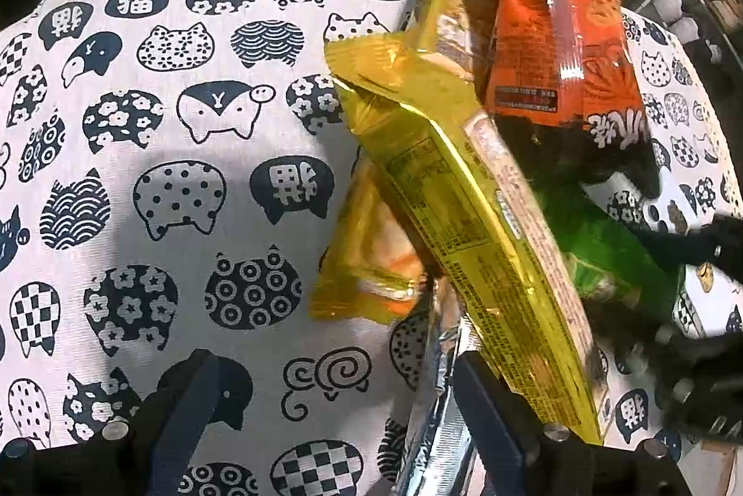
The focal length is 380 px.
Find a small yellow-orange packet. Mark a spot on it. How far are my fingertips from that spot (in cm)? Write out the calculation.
Where the fingertips would meet: at (333, 352), depth ≈ 13.1 cm
Small yellow-orange packet: at (367, 264), depth ≈ 14.0 cm
Forward = object depth - fingertip depth = 14.0 - 13.1 = 0.9 cm
Right of the fingertips ≈ 1.2 cm
Down from the fingertips ≈ -3.1 cm
Distance = √(forward² + right² + down²) = √(0.9² + 1.2² + (-3.1)²) = 3.4 cm
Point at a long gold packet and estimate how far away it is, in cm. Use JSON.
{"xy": [478, 208], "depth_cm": 10.7}
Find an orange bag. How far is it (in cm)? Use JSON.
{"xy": [552, 24], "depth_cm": 10.4}
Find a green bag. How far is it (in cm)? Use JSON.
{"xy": [613, 257], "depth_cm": 13.5}
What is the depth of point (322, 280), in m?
0.151
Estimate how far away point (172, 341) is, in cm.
14.4
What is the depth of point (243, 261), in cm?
16.0
